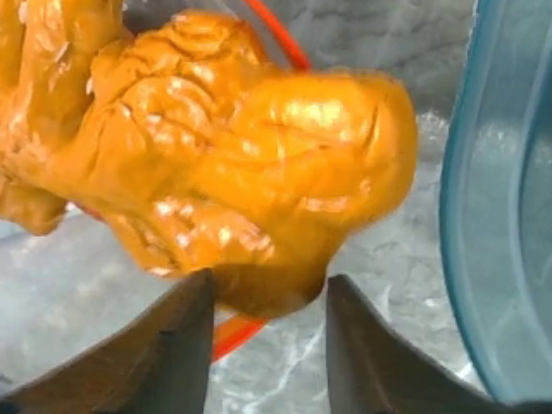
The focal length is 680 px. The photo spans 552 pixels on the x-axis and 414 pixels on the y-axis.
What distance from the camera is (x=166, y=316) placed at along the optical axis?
0.376ft

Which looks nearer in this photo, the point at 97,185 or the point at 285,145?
the point at 285,145

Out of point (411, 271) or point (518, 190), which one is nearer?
point (518, 190)

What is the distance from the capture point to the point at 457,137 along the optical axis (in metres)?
0.123

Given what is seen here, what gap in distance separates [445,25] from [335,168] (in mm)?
91

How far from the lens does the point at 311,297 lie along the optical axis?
0.148 metres

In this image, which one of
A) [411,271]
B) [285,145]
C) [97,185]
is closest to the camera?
[285,145]

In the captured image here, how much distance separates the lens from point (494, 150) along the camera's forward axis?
0.202 metres

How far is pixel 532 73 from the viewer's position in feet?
0.615

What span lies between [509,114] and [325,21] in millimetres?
65

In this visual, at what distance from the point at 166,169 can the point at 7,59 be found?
0.050 metres

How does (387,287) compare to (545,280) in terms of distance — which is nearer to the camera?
(545,280)

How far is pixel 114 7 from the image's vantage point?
15.6cm

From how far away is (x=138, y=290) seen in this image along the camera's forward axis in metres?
0.319

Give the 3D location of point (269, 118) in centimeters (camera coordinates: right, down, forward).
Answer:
(-0.1, -1.7, 13.2)

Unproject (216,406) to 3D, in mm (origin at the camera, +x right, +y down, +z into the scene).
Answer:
(-28, 94, 319)

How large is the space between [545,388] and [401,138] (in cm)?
13.9

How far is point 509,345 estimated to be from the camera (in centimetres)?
22.3

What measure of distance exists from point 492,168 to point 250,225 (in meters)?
0.097

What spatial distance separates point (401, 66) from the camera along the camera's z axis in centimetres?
20.8

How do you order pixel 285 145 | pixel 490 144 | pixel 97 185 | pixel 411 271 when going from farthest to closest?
pixel 411 271 → pixel 490 144 → pixel 97 185 → pixel 285 145

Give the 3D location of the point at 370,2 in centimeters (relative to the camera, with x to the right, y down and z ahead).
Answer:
(2.9, -6.2, 20.6)

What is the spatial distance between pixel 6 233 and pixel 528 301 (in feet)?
0.890
